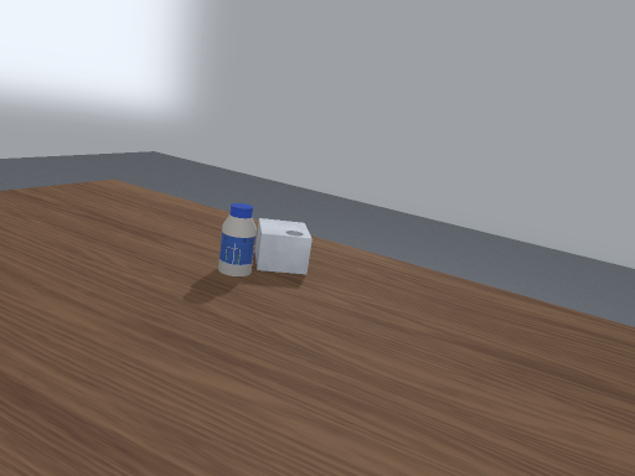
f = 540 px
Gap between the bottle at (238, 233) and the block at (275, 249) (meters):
0.010 meters
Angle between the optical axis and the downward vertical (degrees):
74°
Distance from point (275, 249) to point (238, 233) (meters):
0.069 meters
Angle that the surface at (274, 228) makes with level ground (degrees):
1°
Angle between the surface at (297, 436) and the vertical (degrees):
90°
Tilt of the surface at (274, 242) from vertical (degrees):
1°
